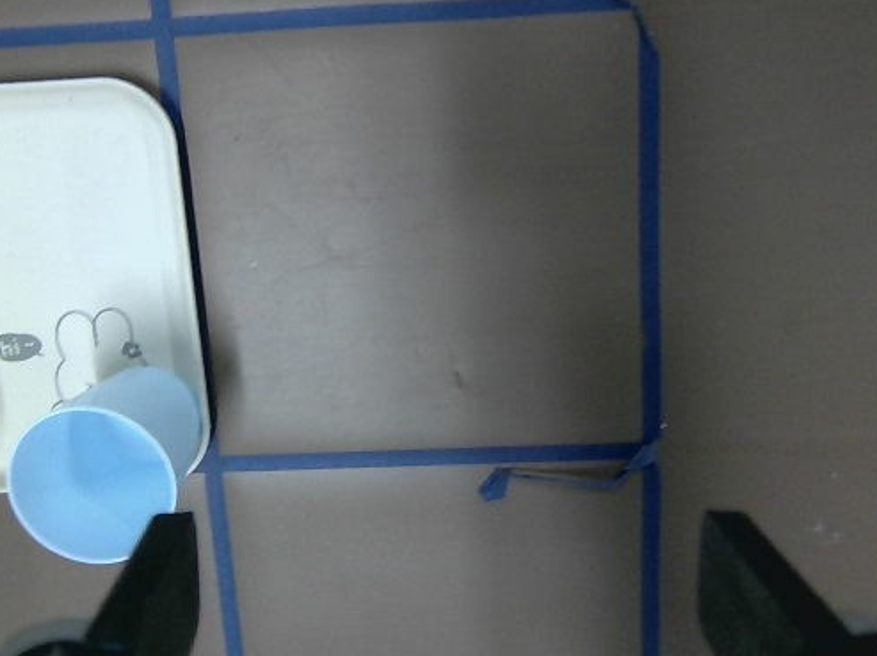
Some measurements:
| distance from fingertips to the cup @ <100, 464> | 306 mm |
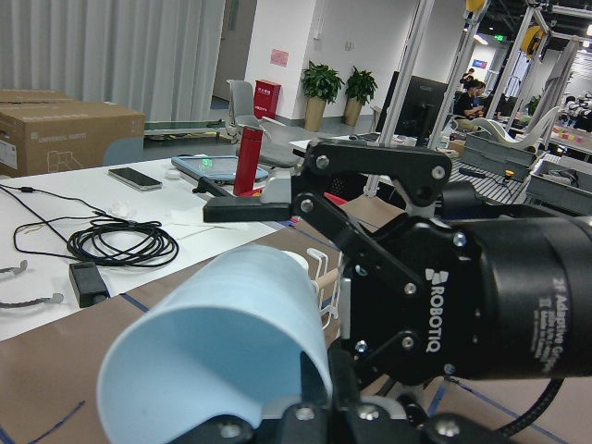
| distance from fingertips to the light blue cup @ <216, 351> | 55 mm |
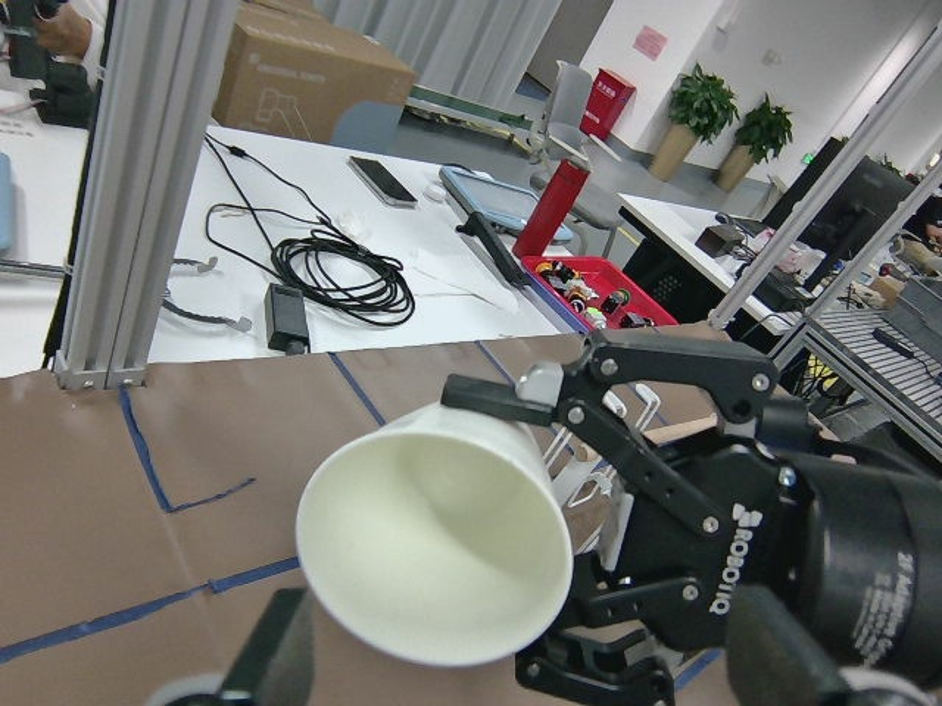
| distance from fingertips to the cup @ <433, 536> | 114 mm |
